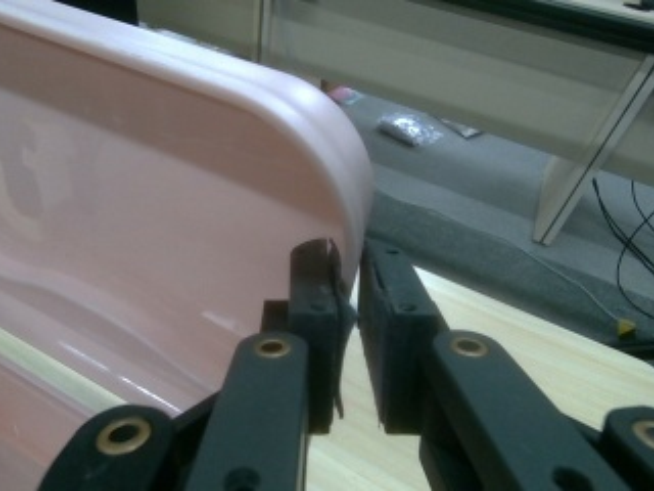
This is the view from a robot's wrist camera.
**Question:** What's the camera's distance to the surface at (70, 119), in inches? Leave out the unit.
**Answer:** 6.1

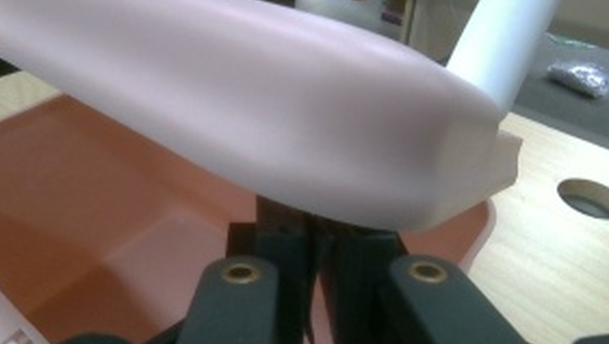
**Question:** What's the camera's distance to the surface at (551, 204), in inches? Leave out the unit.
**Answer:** 15.3

